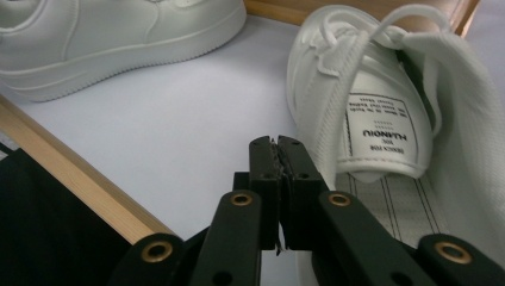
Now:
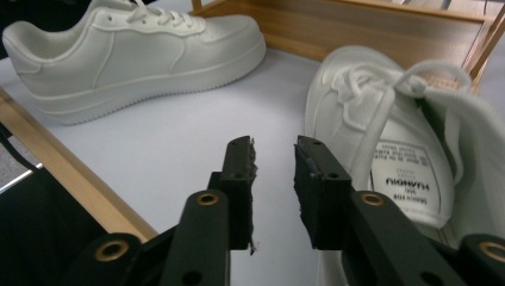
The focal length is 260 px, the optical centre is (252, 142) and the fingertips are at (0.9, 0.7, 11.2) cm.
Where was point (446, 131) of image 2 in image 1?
[425, 80]
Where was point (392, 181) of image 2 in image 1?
[369, 133]
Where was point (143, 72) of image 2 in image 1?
[116, 41]
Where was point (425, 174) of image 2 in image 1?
[403, 125]
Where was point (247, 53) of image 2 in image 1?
[226, 18]
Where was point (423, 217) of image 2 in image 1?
[400, 166]
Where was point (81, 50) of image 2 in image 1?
[43, 18]
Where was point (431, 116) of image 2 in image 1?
[411, 69]
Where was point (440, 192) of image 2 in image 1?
[417, 142]
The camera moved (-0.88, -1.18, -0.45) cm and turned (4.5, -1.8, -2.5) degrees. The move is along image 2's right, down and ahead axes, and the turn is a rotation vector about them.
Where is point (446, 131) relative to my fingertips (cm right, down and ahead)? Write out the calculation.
Match in image 1: (425, 80)
Lens distortion: small
Without the rotation = (425, 80) rotated by (-4.5, 1.8, 2.5) degrees = (437, 108)
Parallax in y = 108 - 131 = -23 px
Pixels from centre = 108 - 142 = -34 px
Depth = (focal length * move down - pixels from centre * move ahead) / parallax = (260 * (-1.18) - (-34) * (-0.45)) / (-23) = (-306.8 - 15.3) / (-23) = -322.1 / (-23) = 14.0 cm
Right of the camera: about 10.6 cm
Down from the camera: about -0.6 cm
Offset = (right, down, depth) - fingertips = (10.6, -0.6, 14.0) - (0.9, 0.7, 11.2) = (9.7, -1.3, 2.8) cm
Between the fingers? no
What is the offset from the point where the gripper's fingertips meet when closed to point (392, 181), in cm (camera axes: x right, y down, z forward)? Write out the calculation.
Match in image 1: (369, 133)
Lens distortion: small
Without the rotation = (369, 133) rotated by (-4.5, 1.8, 2.5) degrees = (379, 159)
Parallax in y = 159 - 181 = -22 px
Pixels from centre = 159 - 142 = 17 px
Depth = (focal length * move down - pixels from centre * move ahead) / parallax = (260 * (-1.18) - 17 * (-0.45)) / (-22) = (-306.8 - (-7.65)) / (-22) = -299.15 / (-22) = 13.6 cm
Right of the camera = (x - centre x) * depth / focal length = (392 - 252) * 13.6 / 260 = 7.3 cm
Down from the camera = (y - centre y) * depth / focal length = (181 - 142) * 13.6 / 260 = 2.0 cm
Offset = (right, down, depth) - fingertips = (7.3, 2.0, 13.6) - (0.9, 0.7, 11.2) = (6.4, 1.3, 2.4) cm
Between the fingers? no
